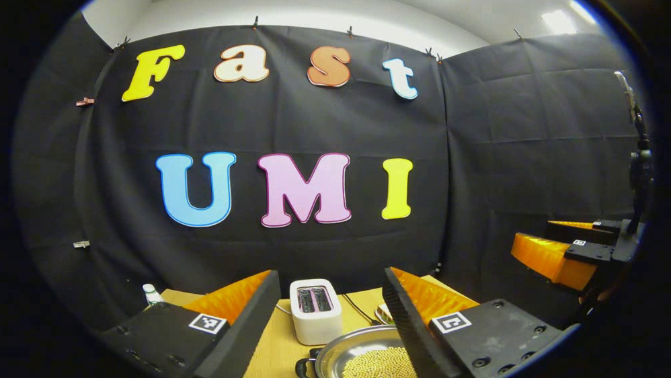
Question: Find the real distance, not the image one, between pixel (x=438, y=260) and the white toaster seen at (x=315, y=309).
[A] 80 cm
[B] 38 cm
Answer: [A] 80 cm

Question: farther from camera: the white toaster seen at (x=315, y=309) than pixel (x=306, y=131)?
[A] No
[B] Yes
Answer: [A] No

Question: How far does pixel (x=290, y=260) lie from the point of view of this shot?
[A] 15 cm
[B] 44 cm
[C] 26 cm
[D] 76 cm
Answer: [D] 76 cm

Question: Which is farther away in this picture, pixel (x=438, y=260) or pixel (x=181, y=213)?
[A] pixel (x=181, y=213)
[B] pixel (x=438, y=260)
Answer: [B] pixel (x=438, y=260)

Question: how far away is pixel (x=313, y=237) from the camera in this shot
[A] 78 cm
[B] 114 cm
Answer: [A] 78 cm

